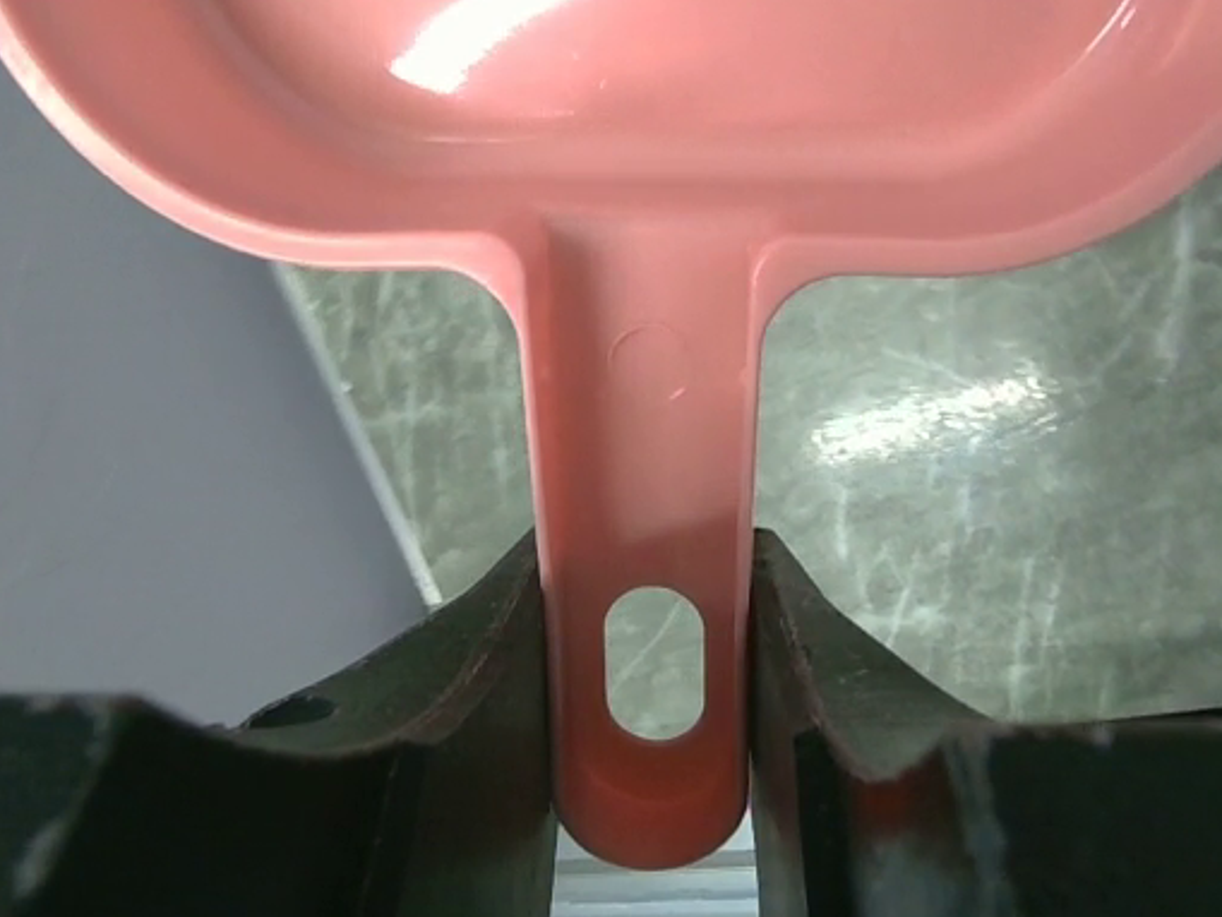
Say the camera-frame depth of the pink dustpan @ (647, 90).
approximately 120 millimeters
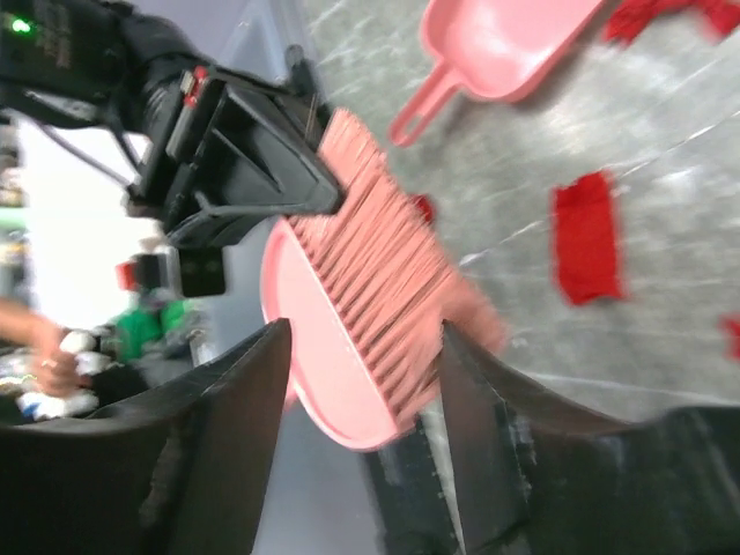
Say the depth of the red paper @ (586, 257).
approximately 335 millimeters
